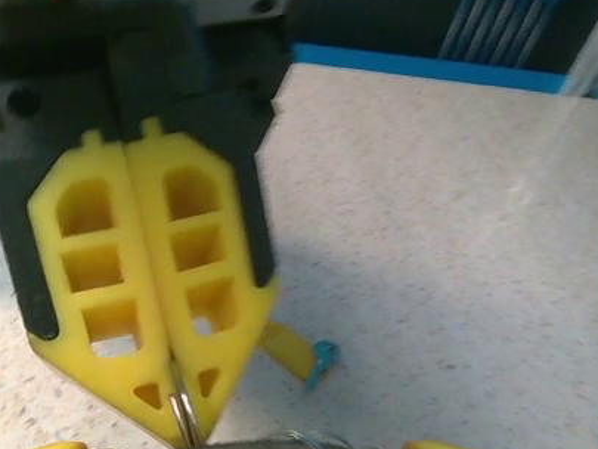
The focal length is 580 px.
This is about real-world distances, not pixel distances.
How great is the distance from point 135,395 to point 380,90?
56.6 cm

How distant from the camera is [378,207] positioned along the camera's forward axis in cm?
46.8

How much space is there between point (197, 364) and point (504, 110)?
2.058ft

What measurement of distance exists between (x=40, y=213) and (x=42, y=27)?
3.5 cm

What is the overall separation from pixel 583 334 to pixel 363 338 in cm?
16.4

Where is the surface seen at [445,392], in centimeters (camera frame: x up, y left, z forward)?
(-9.8, -8.5, 34.3)

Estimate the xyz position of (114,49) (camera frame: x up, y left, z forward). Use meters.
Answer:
(0.033, 0.035, 0.108)

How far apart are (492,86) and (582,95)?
0.147 m

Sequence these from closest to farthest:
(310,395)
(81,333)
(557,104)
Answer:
1. (81,333)
2. (310,395)
3. (557,104)

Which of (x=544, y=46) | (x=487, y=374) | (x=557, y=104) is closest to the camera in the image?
(x=487, y=374)

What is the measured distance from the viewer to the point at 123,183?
0.347 feet

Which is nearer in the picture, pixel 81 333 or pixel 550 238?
pixel 81 333

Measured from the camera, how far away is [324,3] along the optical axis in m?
0.680

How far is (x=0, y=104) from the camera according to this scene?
0.103 meters

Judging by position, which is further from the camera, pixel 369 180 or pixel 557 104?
pixel 557 104

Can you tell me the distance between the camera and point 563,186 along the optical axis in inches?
22.28

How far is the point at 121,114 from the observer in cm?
10.7

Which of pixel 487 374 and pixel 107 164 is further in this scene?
pixel 487 374

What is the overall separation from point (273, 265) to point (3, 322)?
0.244m

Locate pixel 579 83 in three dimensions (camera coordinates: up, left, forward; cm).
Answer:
(18.3, -36.4, 80.5)

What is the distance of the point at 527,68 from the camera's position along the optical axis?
802 mm

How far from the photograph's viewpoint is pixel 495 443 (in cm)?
32.5

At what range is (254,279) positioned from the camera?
11.6 cm
